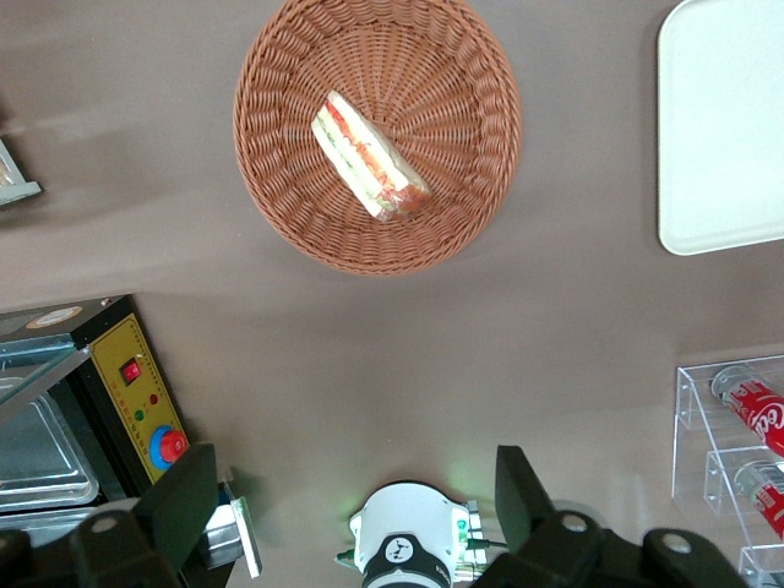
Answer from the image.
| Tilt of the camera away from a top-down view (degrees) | 23 |
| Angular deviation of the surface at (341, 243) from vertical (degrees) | 33 |
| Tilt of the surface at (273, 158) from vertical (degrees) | 33 |
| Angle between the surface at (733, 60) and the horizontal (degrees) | 0 |
